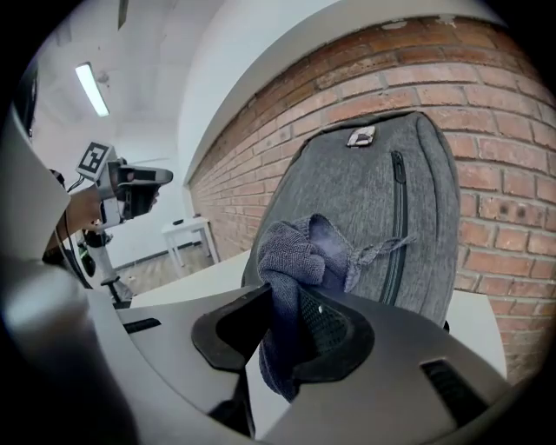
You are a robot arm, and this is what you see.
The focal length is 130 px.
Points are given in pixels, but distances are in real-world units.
line length the spot at pixel x=234, y=265 to the spot at pixel x=391, y=234: 47.7 cm
greater camera distance (the spot at pixel x=234, y=265, the spot at pixel x=392, y=169): The spot at pixel x=234, y=265
deeper object, the spot at pixel x=391, y=234 vs the spot at pixel x=189, y=223: The spot at pixel x=189, y=223
depth of the spot at pixel x=315, y=246: 10.3 cm
measured depth of the spot at pixel x=308, y=259: 9.6 cm
